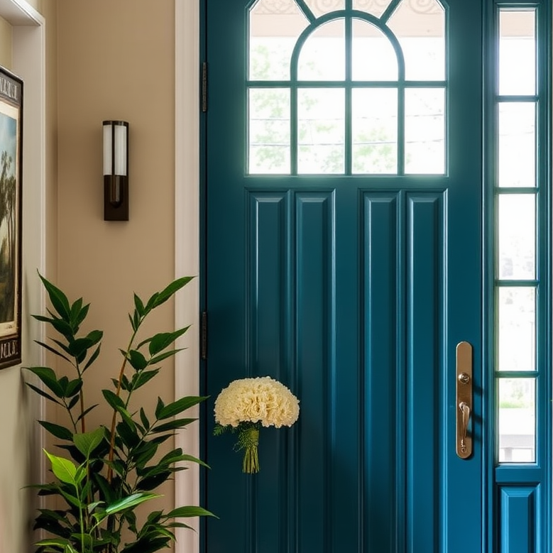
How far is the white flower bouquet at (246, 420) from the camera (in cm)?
333.2
